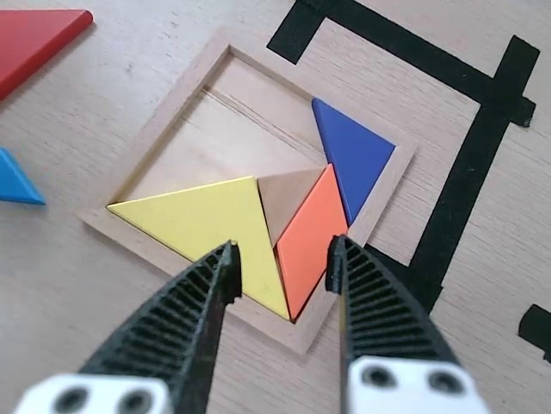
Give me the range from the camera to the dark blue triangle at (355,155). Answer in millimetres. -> 197 millimeters.
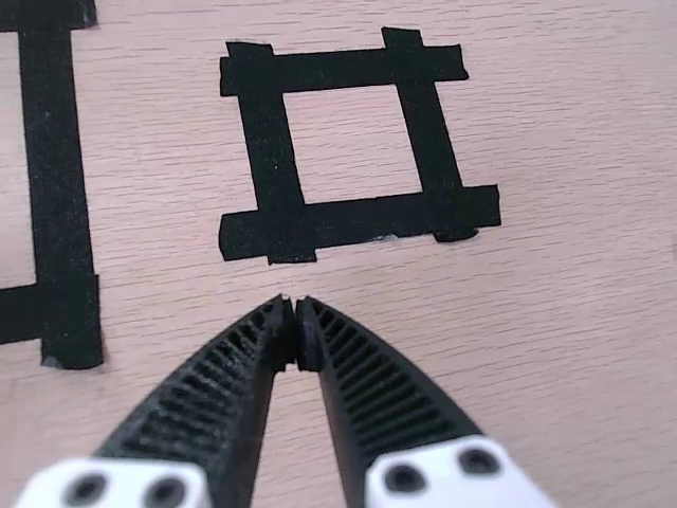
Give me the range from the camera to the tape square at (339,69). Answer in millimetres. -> 209 millimeters.
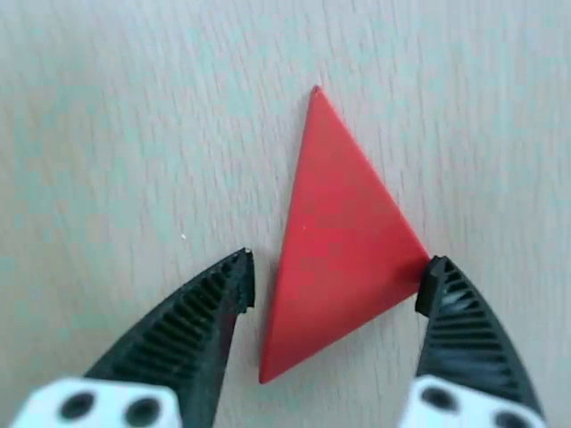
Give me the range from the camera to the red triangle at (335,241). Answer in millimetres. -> 121 millimeters.
